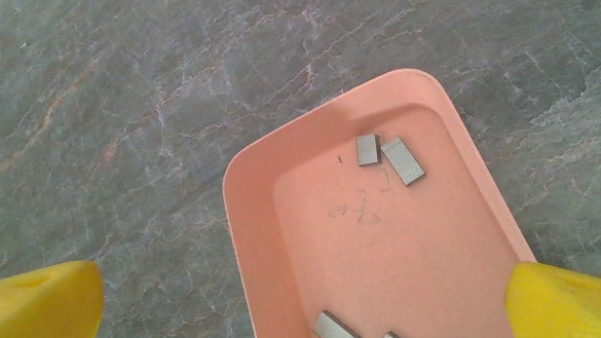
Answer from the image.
- lateral offset of the pink tray @ 414,261 from the gripper fingers?
- The left/right displacement of the pink tray @ 414,261 relative to the tool tip is 5.9 cm to the right.
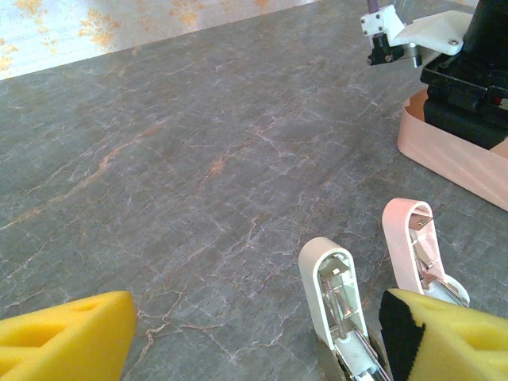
- lateral offset of the pink stapler @ 408,220 from the gripper fingers?
- The left/right displacement of the pink stapler @ 408,220 relative to the tool tip is 7.8 cm to the right.
